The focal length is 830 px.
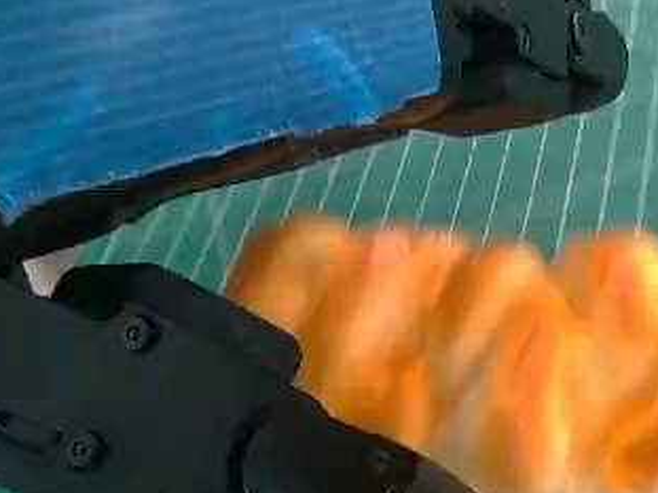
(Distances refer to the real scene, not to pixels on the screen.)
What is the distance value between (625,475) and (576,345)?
27 mm

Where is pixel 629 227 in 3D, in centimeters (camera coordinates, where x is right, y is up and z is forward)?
(7.7, 0.5, 20.7)

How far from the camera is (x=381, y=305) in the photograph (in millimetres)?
170

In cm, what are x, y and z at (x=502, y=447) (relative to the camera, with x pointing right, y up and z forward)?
(3.2, -3.8, 15.1)

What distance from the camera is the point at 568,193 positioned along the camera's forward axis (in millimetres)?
219

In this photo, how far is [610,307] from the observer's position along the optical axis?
6.49 inches

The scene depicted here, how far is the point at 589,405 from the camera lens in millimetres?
154

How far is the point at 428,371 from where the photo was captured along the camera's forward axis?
16.2 centimetres

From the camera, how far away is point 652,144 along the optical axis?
222 millimetres

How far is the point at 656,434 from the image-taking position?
14.8 cm

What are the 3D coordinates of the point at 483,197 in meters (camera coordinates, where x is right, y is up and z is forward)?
(0.042, 0.013, 0.226)

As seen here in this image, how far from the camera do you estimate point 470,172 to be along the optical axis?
0.23 metres

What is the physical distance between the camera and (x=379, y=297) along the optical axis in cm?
17.1

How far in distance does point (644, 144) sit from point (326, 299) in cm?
10.7

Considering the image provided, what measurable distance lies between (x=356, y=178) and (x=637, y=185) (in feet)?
0.26
